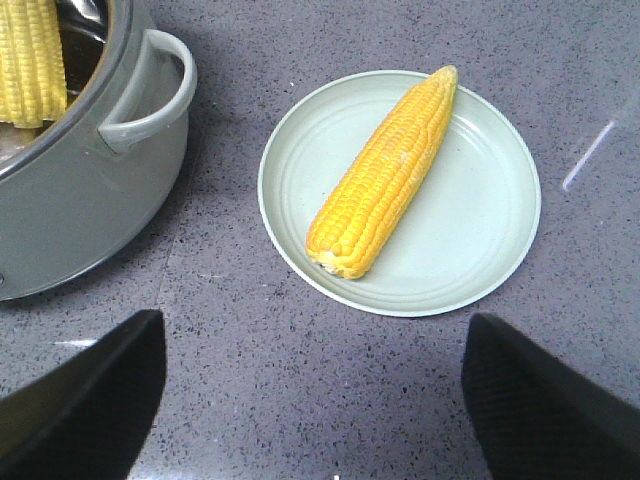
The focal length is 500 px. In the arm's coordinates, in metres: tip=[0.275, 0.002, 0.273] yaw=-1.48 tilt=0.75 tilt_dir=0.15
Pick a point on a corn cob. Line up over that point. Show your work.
Corn cob: pixel (354, 224)
Where the gripper would land: (328, 395)
Offset right in the image ~ 0.016 m
Offset up in the image ~ 0.098 m
Image right, in the arm's axes = (cos(yaw), sin(yaw)) = (cos(-1.48), sin(-1.48)) = (0.091, -0.996)
Image up, in the arm's axes = (-sin(yaw), cos(yaw)) = (0.996, 0.091)
Move = offset right * image right + offset up * image up = 0.016 * (0.091, -0.996) + 0.098 * (0.996, 0.091) = (0.099, -0.007) m
Target = tip + move = (0.275, 0.002) + (0.099, -0.007) = (0.374, -0.005) m
Length of the move = sqrt(0.099**2 + (-0.007)**2) = 0.099 m
Lined up before moving (within 0.02 m)? 0.099 >= 0.02, so no
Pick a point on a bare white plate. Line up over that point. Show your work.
Bare white plate: pixel (465, 232)
Where the gripper would land: (328, 395)
Offset right in the image ~ 0.096 m
Offset up in the image ~ 0.110 m
Image right, in the arm's axes = (cos(yaw), sin(yaw)) = (cos(-1.48), sin(-1.48)) = (0.091, -0.996)
Image up, in the arm's axes = (-sin(yaw), cos(yaw)) = (0.996, 0.091)
Move = offset right * image right + offset up * image up = 0.096 * (0.091, -0.996) + 0.110 * (0.996, 0.091) = (0.118, -0.086) m
Target = tip + move = (0.275, 0.002) + (0.118, -0.086) = (0.393, -0.084) m
Length of the move = sqrt(0.118**2 + (-0.086)**2) = 0.146 m
Lined up before moving (within 0.02 m)? 0.146 >= 0.02, so no
